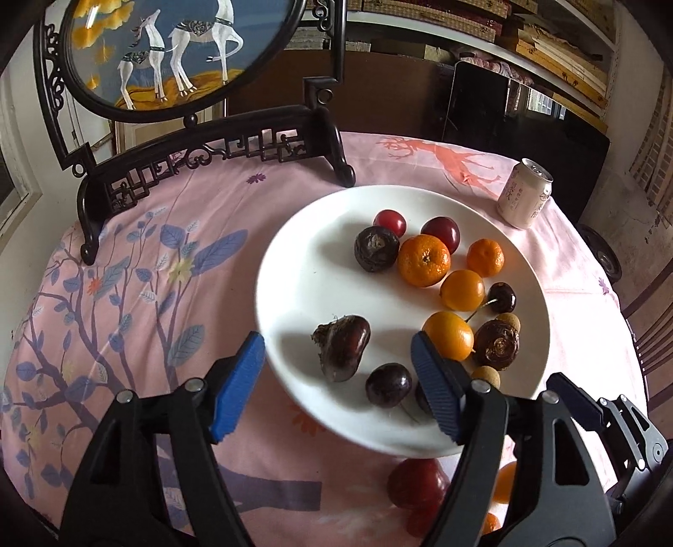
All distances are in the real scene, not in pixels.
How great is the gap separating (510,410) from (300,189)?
30.6cm

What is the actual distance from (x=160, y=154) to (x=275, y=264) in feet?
0.761

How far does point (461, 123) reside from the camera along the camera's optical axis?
0.800m

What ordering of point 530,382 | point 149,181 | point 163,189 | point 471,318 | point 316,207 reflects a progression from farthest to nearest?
1. point 163,189
2. point 149,181
3. point 316,207
4. point 471,318
5. point 530,382

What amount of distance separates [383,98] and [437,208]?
2.607 ft

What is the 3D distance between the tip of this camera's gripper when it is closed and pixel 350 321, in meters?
0.021

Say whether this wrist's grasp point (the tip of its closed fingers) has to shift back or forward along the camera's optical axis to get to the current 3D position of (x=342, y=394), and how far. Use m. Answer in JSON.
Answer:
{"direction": "forward", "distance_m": 0.027}

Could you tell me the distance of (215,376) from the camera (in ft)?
0.256

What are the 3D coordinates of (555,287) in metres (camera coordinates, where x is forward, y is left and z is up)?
(0.229, -0.264, -0.024)

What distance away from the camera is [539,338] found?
166mm

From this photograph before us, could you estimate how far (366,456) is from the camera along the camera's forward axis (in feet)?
0.449

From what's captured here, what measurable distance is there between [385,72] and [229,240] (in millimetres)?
895

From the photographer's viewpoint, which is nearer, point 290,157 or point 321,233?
point 321,233

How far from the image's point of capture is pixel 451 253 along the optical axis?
9.11 inches

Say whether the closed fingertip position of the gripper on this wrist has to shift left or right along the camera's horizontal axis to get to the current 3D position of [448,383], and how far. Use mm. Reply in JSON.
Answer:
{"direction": "right", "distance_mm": 39}

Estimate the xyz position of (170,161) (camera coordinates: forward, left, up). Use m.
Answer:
(0.267, 0.218, 0.138)

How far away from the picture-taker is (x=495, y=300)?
19.4cm

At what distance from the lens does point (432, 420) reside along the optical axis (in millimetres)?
144

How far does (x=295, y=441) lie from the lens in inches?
5.58

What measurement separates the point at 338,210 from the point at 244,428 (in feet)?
0.686

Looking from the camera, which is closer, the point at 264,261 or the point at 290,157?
the point at 264,261

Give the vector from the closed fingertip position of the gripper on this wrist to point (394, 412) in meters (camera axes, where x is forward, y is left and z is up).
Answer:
(0.021, -0.039, -0.063)

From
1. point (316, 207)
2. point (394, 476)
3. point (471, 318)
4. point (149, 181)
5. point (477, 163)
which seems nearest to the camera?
point (394, 476)

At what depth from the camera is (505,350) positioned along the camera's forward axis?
0.157m

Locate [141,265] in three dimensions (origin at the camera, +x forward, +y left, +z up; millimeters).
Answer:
(224, 214, 1)

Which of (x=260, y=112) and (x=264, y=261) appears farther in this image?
(x=260, y=112)

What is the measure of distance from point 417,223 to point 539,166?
225 mm
